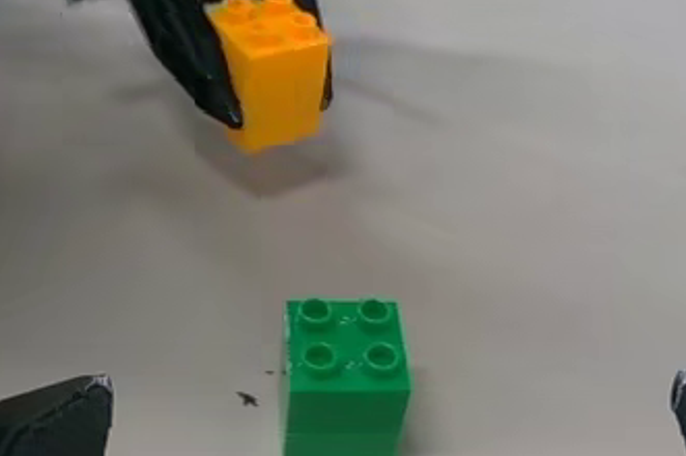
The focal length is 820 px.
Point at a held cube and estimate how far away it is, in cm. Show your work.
Location: (268, 61)
Endpoints: (230, 76), (330, 59)
Span in the image = √((330 - 230)² + (76 - 59)²) = 101 px
Real span ≈ 3.4 cm
Distance = focal length × real span / span in the image = 820 × 3.4 / 101 = 27.6 cm
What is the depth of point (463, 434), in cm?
22.5
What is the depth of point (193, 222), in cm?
27.1
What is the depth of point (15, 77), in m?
0.33
